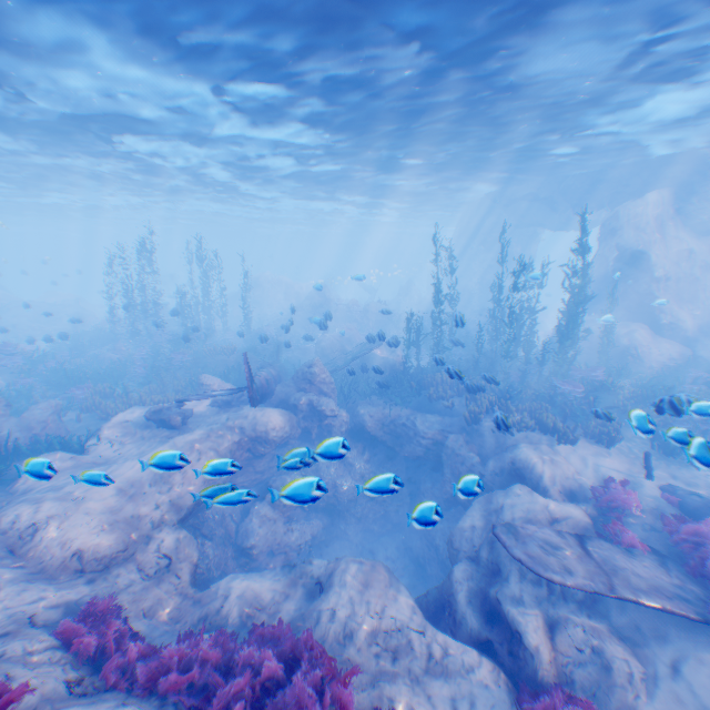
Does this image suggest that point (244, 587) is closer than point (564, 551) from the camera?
No

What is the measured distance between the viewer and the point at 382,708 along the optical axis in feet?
17.8

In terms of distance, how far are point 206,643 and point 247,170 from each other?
25.8 metres

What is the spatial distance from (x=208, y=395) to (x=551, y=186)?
89.9 feet

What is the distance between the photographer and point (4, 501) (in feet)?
29.4

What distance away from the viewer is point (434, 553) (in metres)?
13.6

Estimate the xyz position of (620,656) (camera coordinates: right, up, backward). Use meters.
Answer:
(4.65, -5.28, -6.22)

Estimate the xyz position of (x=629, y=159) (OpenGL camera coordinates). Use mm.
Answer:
(16520, 11781, -21359)

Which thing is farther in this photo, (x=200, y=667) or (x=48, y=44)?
(x=48, y=44)

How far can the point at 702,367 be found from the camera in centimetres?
1789

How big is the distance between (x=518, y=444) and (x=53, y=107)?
74.4ft

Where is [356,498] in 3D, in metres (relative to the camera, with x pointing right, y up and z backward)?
(0.07, -6.05, -14.95)

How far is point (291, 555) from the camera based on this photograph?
13.5 metres

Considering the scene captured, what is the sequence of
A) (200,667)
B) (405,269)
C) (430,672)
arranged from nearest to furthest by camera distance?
1. (200,667)
2. (430,672)
3. (405,269)

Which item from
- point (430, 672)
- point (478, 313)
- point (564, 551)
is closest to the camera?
point (430, 672)

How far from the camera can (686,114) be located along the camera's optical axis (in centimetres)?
1520

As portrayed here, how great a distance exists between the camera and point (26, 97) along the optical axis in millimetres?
13891

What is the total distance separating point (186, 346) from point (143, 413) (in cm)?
1022

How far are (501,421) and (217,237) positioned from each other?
8369 centimetres

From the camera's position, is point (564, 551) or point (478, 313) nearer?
point (564, 551)

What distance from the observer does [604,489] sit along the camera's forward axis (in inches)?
394

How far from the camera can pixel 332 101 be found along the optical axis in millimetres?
14141

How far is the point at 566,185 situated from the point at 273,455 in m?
26.8
